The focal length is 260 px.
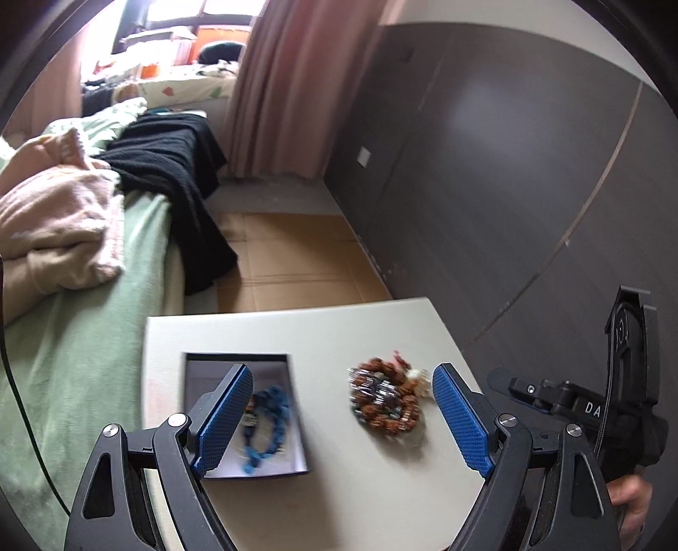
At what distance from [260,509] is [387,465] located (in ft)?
0.47

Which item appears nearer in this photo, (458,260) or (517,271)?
(517,271)

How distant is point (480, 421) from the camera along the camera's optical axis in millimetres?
73

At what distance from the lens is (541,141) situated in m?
0.43

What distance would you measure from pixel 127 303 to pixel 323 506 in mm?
343

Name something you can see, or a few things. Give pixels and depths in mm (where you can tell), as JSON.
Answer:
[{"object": "black throw", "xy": [169, 169], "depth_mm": 461}, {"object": "pale table", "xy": [296, 334], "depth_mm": 320}, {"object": "blue beaded string", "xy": [265, 424]}, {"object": "green bed", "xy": [106, 339]}, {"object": "pink blanket", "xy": [55, 221]}, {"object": "open dark box", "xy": [294, 424], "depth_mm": 203}]

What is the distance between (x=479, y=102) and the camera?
1.875ft

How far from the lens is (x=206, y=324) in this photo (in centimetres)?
28.6

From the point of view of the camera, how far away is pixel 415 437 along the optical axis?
269 mm

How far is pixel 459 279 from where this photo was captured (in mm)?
758

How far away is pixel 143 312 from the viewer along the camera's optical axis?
0.28m

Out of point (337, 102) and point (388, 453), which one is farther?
point (337, 102)

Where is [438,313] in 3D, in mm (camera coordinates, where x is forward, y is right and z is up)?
(846, 332, -64)

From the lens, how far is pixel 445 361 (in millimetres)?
357

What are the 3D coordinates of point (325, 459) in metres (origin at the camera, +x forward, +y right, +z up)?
(0.227, -0.016, -0.167)

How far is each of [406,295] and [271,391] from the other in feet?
2.73

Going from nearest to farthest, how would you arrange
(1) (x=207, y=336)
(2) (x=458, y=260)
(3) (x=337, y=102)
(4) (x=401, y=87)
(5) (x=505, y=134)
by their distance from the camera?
(1) (x=207, y=336) → (5) (x=505, y=134) → (2) (x=458, y=260) → (4) (x=401, y=87) → (3) (x=337, y=102)

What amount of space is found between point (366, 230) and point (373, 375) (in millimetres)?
1022
